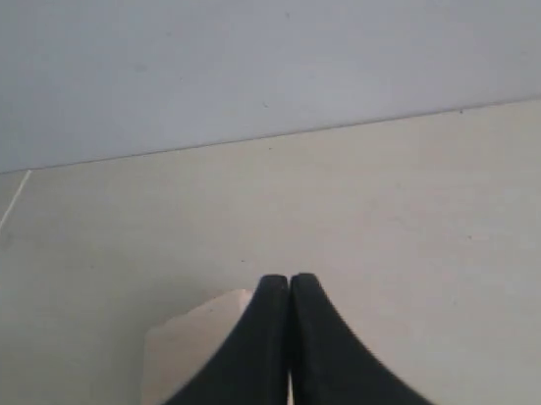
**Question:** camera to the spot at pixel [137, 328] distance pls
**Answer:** It's 47.1 cm away.

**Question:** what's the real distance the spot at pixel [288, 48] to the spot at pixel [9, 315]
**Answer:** roughly 54.6 cm

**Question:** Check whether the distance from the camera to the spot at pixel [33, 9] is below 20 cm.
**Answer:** no

